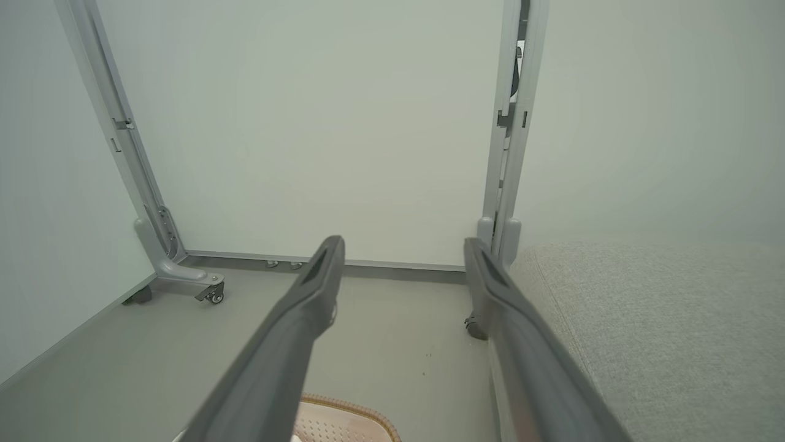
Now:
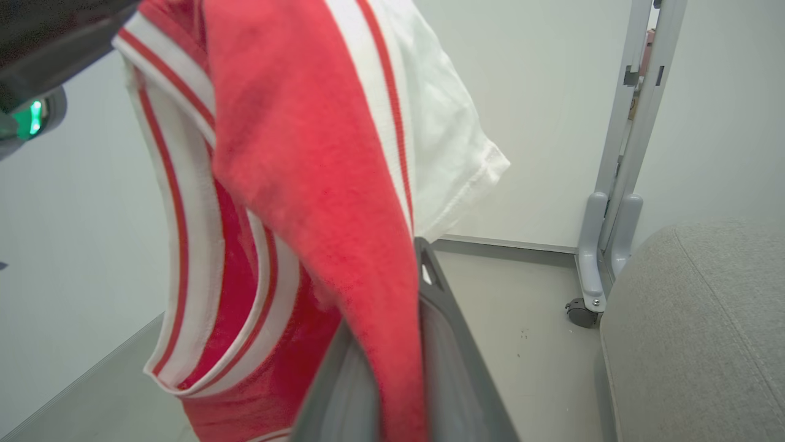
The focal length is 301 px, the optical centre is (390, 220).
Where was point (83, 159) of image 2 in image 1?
out of view
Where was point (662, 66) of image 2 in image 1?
[526, 111]
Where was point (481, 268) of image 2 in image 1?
[392, 291]
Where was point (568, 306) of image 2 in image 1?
[466, 321]
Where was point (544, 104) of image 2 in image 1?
[435, 139]
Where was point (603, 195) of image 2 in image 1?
[490, 219]
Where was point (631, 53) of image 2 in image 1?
[502, 99]
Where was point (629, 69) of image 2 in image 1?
[500, 113]
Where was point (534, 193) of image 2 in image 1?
[433, 219]
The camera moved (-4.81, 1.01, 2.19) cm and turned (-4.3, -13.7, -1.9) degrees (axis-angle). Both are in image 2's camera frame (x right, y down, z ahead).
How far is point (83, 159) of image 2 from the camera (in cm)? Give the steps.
Match in image 1: out of view, so can't triangulate
Estimated depth: about 55.6 cm
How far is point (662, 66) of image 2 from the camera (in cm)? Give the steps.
Match in image 1: (526, 111)
Lens distortion: too large to triangulate
Estimated depth: about 52.9 cm
